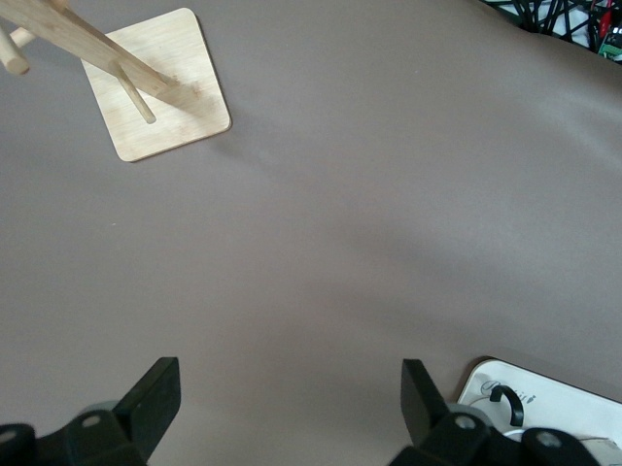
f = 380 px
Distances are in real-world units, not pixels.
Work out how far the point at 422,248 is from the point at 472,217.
Roughly 0.084 m

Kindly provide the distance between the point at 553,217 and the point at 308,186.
Roughly 0.357 m

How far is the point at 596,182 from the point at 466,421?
Roughly 0.578 m

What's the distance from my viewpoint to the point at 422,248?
Roughly 0.545 m

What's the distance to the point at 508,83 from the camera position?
Roughly 0.513 m

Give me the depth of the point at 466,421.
Roughly 0.104 m

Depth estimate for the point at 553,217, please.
Roughly 0.541 m

